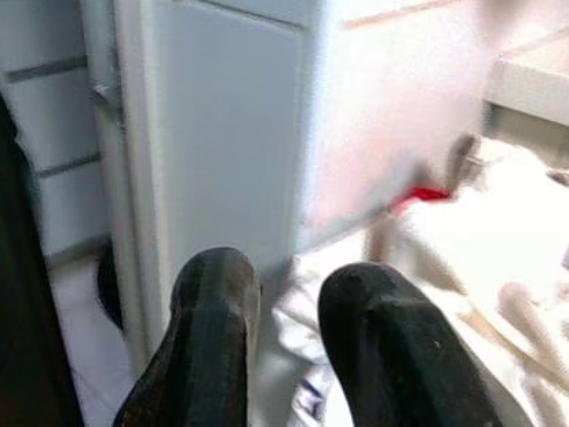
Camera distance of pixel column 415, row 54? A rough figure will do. 32 cm
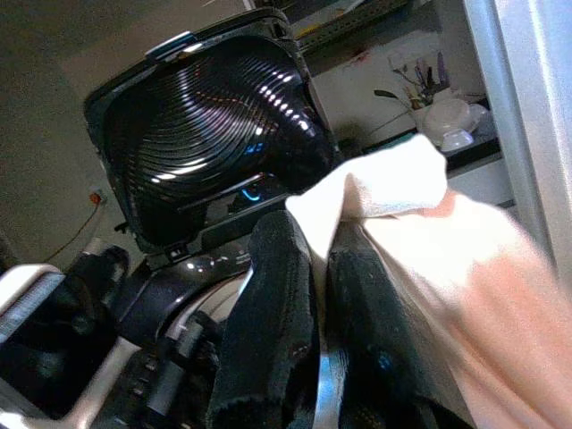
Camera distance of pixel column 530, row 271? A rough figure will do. 9 cm
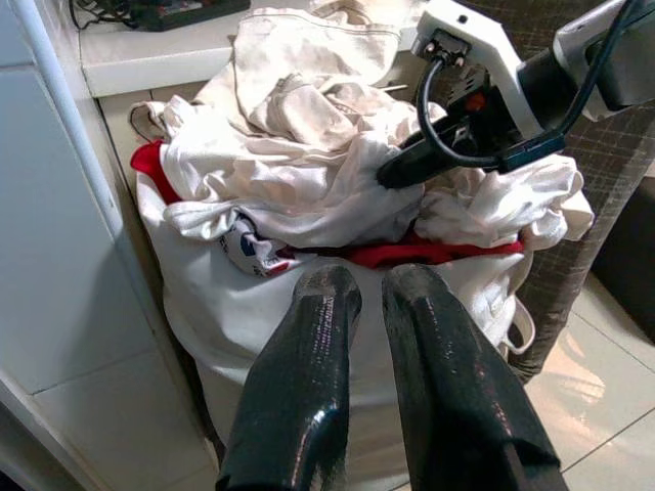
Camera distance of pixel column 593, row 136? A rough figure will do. 46 cm
